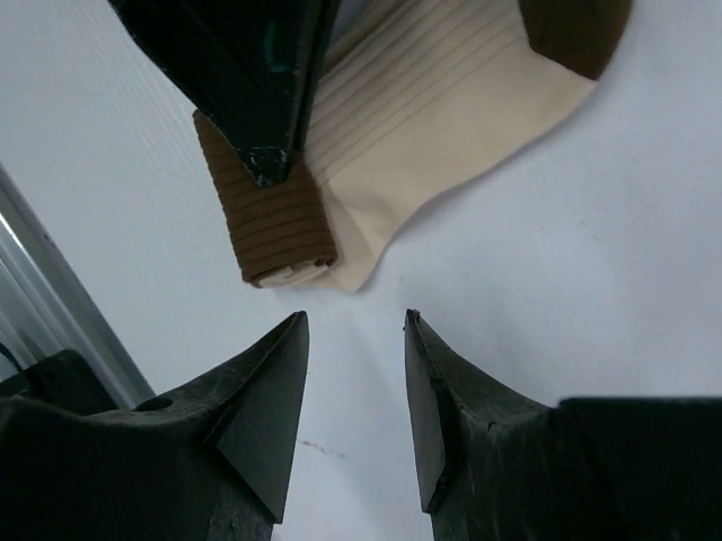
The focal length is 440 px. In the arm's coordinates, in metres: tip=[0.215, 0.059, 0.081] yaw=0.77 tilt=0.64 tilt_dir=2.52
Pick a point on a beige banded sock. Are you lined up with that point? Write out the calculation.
Beige banded sock: pixel (445, 90)
Where the gripper would land, going straight down: (381, 268)
Error right in the picture: about 0.029 m
Error up in the picture: about 0.083 m
Picture right, in the arm's axes = (cos(yaw), sin(yaw)) = (cos(0.77), sin(0.77)) = (0.718, 0.696)
Picture up, in the arm's axes = (-sin(yaw), cos(yaw)) = (-0.696, 0.718)
Move = error right * picture right + error up * picture up = 0.029 * (0.718, 0.696) + 0.083 * (-0.696, 0.718) = (-0.037, 0.080) m
New position = tip + move = (0.215, 0.059) + (-0.037, 0.080) = (0.178, 0.139) m
Length of the move = sqrt((-0.037)^2 + 0.080^2) = 0.088 m
Lined up (within 0.02 m)? 0.088 >= 0.02, so no
